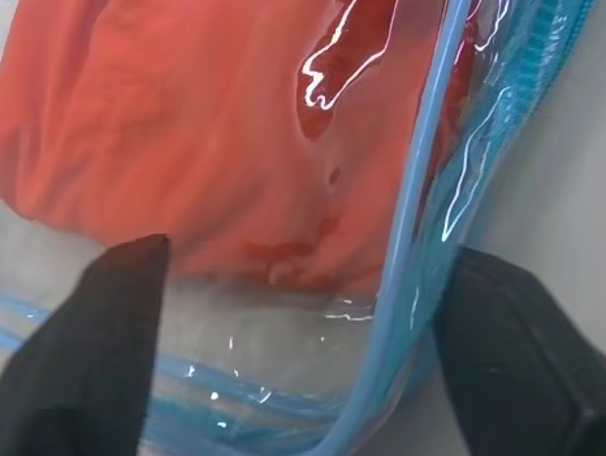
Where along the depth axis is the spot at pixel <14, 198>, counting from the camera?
15.4cm
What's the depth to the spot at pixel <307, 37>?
10.3cm
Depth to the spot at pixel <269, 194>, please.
10.8cm
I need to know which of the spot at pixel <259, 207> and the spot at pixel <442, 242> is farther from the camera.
the spot at pixel <259, 207>
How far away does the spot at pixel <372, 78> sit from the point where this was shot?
9.9cm
